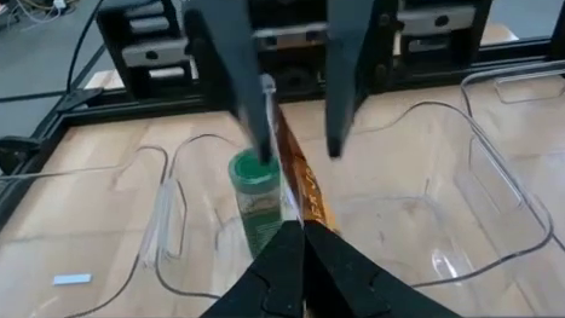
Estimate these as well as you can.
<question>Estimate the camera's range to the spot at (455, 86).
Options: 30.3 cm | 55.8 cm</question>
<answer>55.8 cm</answer>
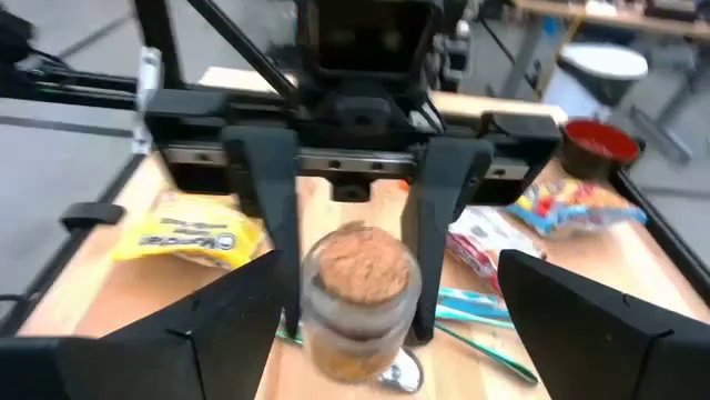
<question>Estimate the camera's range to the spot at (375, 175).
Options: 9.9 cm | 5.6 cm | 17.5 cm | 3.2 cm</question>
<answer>17.5 cm</answer>
